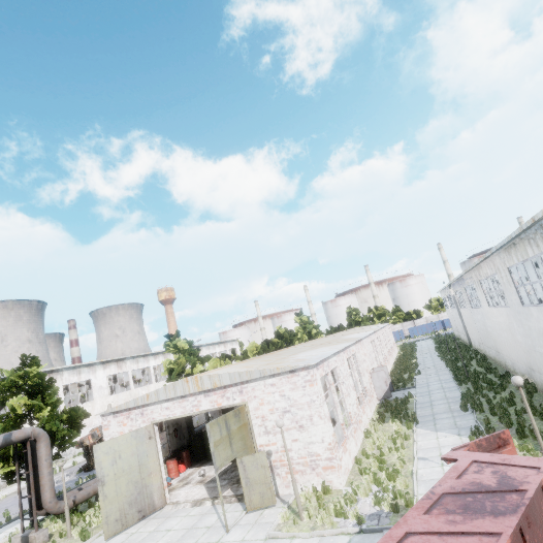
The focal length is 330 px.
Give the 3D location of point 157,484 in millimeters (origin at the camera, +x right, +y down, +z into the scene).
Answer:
(-5531, 10493, 16323)

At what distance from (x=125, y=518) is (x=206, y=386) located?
21.8ft

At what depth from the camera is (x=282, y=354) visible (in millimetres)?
21467

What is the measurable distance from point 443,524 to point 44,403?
21316mm

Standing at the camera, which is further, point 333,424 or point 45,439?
point 333,424

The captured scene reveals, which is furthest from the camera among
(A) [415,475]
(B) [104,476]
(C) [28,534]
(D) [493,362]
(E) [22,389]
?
(D) [493,362]

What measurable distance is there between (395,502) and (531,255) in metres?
10.8

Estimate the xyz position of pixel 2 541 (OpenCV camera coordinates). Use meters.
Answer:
(-13.85, 14.03, 17.63)

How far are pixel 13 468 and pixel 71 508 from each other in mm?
3578

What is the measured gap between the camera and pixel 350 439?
15.9 m

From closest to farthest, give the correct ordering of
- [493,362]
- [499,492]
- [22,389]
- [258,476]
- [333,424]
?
[499,492]
[258,476]
[22,389]
[333,424]
[493,362]

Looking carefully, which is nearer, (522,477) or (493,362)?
(522,477)

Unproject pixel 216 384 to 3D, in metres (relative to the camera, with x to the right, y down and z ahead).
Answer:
(-2.55, 5.38, 15.65)

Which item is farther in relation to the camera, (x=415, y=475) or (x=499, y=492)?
(x=415, y=475)

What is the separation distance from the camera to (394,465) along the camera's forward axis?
12.9 meters

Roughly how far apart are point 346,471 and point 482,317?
19865mm

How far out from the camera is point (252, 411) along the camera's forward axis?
49.3ft

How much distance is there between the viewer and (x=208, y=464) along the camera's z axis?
69.3 feet

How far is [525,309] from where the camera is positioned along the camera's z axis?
15.6 metres

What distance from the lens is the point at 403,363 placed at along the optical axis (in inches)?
1539

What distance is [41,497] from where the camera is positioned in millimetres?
16854

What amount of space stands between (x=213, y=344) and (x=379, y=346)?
129 ft

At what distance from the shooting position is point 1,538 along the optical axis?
18427 mm
